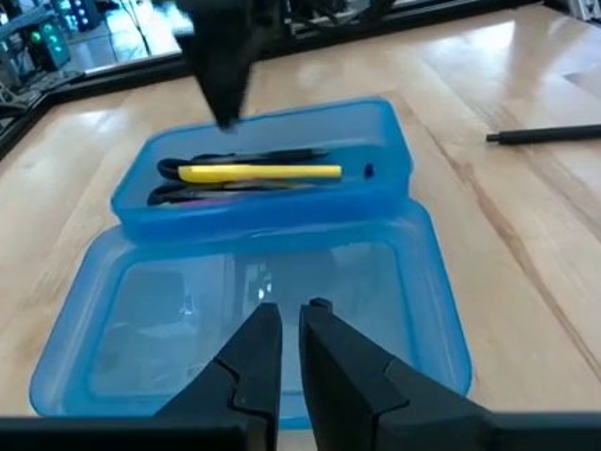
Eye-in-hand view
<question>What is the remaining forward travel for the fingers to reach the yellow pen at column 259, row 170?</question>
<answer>262 mm</answer>
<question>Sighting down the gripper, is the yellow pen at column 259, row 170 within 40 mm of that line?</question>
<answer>yes</answer>
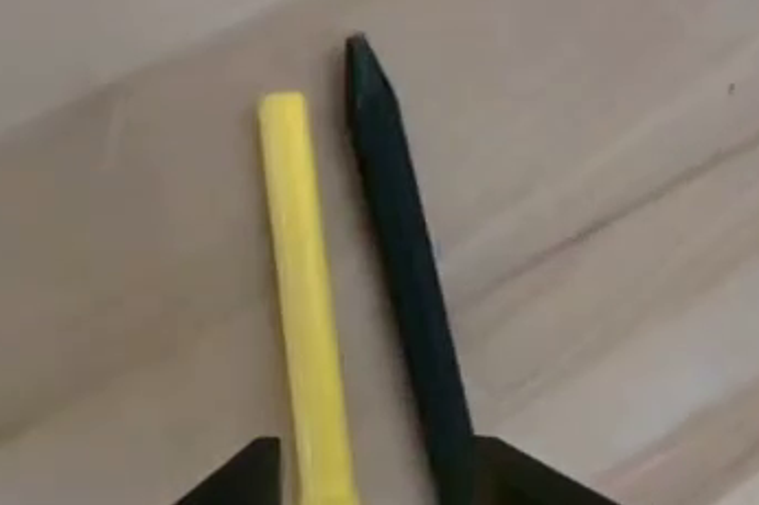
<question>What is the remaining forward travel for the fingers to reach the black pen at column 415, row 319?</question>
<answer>36 mm</answer>
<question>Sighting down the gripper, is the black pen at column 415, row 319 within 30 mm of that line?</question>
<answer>yes</answer>
